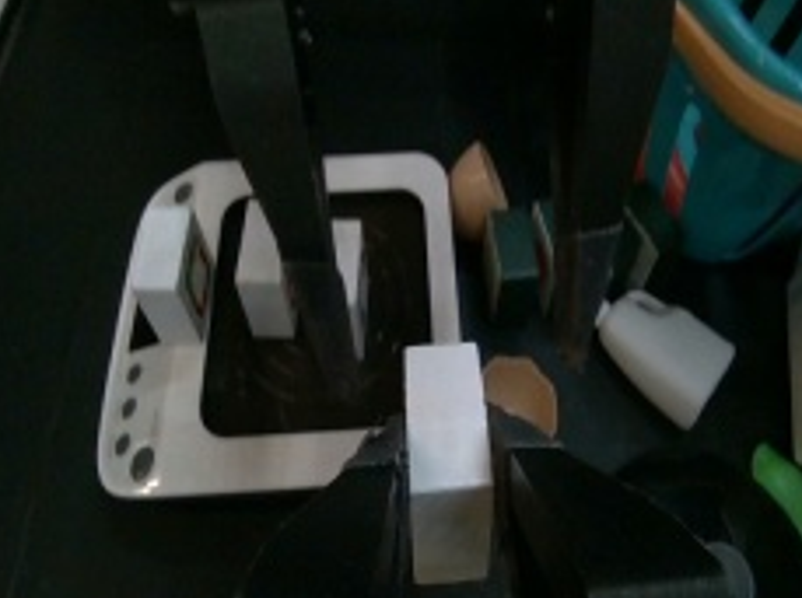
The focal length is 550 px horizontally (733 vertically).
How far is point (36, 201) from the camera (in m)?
0.361
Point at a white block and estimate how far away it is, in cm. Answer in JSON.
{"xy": [173, 264], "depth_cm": 26.8}
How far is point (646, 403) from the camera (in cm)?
30.0
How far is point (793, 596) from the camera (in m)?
0.252
